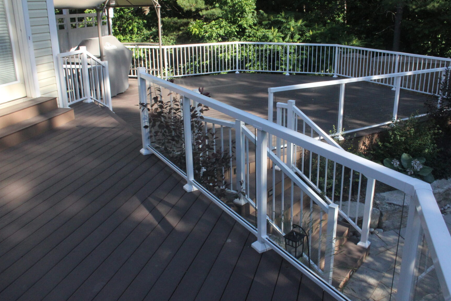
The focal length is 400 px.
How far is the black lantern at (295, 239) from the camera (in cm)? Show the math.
Edge pixels: (297, 224), (297, 258)
True size ≈ 21.7 cm
Size in the image = 258 - 224 = 34 px
Depth = focal length × true size / size in the image = 400 × 21.7 / 34 = 255.3 cm
